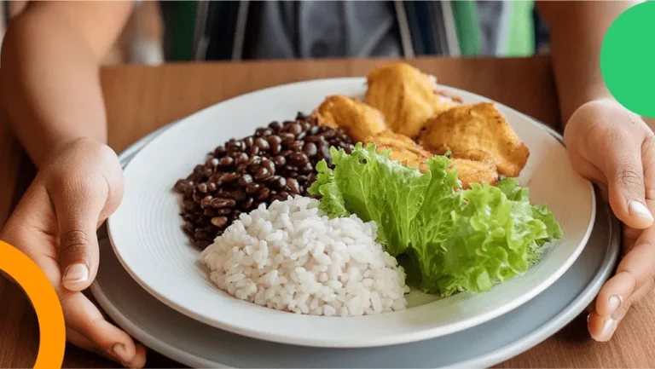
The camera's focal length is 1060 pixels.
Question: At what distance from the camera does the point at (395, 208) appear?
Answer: 0.551 m.

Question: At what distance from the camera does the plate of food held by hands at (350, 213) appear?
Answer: 0.569 m.

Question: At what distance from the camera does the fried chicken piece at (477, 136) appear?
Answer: 0.642 m.

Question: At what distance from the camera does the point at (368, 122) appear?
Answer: 0.675 m.

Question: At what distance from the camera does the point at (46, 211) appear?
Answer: 0.563 m.

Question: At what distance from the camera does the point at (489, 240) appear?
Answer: 0.510 m.

